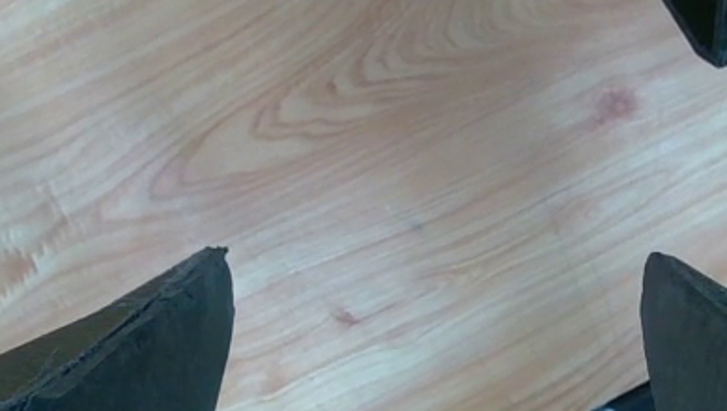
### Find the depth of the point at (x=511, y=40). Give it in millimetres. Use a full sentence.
The distance from the camera to the point at (x=511, y=40) is 290mm.

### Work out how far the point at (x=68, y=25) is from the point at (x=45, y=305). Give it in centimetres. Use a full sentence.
A string stretched from the point at (x=68, y=25) to the point at (x=45, y=305) would measure 10.1cm.

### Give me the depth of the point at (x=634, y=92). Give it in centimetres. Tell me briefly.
Measured from the camera, the point at (x=634, y=92) is 29.8cm away.

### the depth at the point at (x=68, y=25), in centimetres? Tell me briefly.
The camera is separated from the point at (x=68, y=25) by 27.8cm.

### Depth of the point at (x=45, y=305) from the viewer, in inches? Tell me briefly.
Measured from the camera, the point at (x=45, y=305) is 12.0in away.

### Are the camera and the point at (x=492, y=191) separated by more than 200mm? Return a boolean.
True

